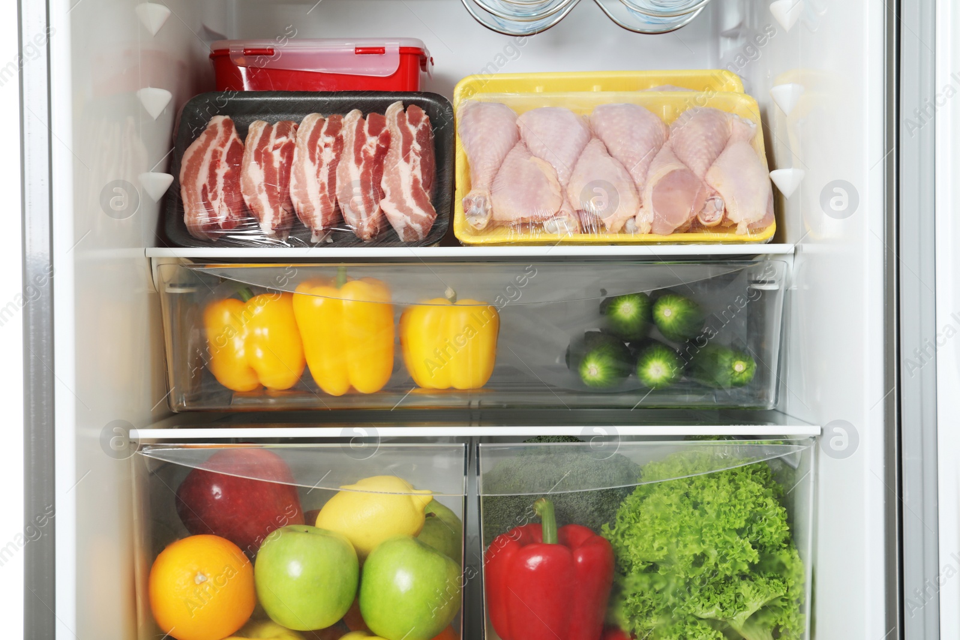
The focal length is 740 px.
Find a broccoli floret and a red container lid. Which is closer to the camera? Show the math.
Broccoli floret: at (558, 486), depth ≈ 57.0 cm
Red container lid: at (326, 54), depth ≈ 69.6 cm
Comparison: 57.0 < 69.6
Closer to the camera: broccoli floret
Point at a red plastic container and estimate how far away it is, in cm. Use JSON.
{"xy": [320, 64], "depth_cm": 69.7}
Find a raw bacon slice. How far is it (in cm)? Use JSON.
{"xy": [409, 173], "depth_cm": 62.1}
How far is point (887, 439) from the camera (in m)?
0.51
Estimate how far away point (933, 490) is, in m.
0.49
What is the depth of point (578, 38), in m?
0.75
